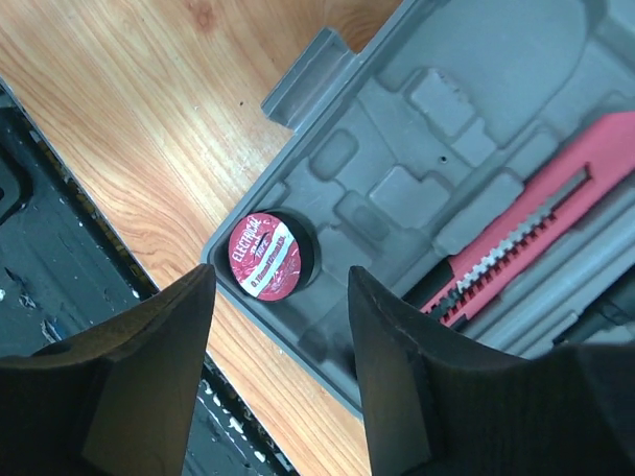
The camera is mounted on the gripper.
(1) Does the hand's line of travel pass the moulded plastic tool case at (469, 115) at a distance of 50 mm or less? Reply YES or NO.
Solution: NO
(2) Robot, how far forward along the gripper's pointing direction is the moulded plastic tool case from your fingertips? No need to be exact.
Solution: 56 mm
